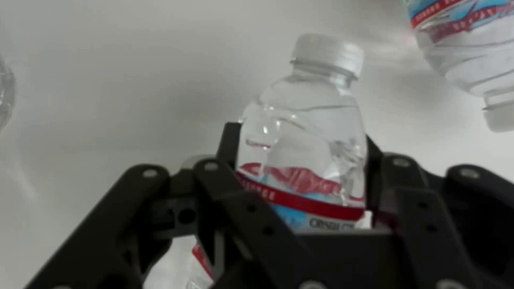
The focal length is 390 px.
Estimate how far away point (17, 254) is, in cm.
20.7
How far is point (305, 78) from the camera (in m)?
0.15
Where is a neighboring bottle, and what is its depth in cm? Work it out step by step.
Location: (302, 148)
Opposite edges: (241, 130), (366, 136)
Size in pixels = sqrt((366 - 241)^2 + (136 - 130)^2) = 125 px
Physical size: about 4.6 cm
Depth = focal length * physical size / size in pixels = 390 * 4.6 / 125 = 14.4 cm
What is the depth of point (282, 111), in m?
0.14
